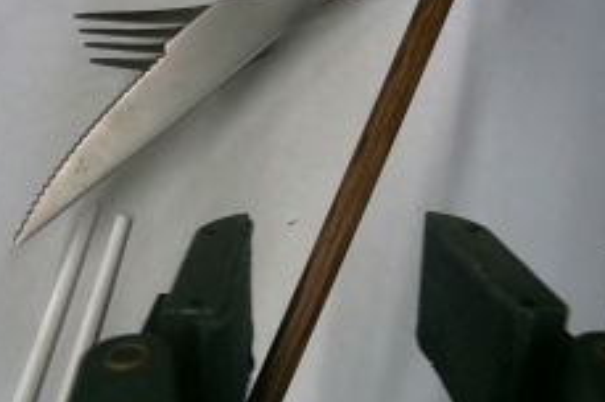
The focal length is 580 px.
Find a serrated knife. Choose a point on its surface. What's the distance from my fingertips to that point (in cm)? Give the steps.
Where the fingertips would meet: at (339, 258), depth ~ 11.4 cm
Serrated knife: at (247, 19), depth ~ 17.7 cm
Ahead = object depth - fingertip depth = 17.7 - 11.4 = 6.3 cm
Right of the fingertips ~ -2.3 cm
Down from the fingertips ~ -6.9 cm
Straight-line distance = sqrt(ahead**2 + right**2 + down**2) = sqrt(6.3**2 + (-2.3)**2 + (-6.9)**2) = 9.6 cm
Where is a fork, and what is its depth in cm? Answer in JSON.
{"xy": [136, 30], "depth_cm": 17.8}
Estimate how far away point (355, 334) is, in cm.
17.6
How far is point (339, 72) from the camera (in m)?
0.190
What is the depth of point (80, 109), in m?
0.190
